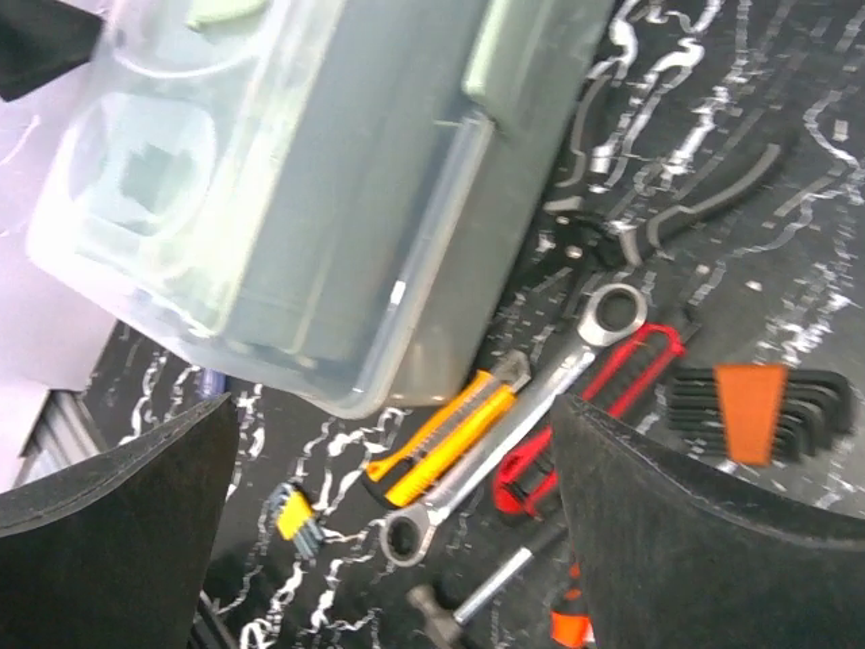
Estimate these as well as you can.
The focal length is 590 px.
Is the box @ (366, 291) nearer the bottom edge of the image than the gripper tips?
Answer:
no
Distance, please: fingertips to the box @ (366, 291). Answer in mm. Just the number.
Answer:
147
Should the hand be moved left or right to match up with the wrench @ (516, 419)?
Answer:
right
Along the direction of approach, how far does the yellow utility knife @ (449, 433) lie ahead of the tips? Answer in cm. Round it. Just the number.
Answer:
11
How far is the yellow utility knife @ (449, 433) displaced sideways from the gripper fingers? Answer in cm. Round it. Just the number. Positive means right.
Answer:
+4
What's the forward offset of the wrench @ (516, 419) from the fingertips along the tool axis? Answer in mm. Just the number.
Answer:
104
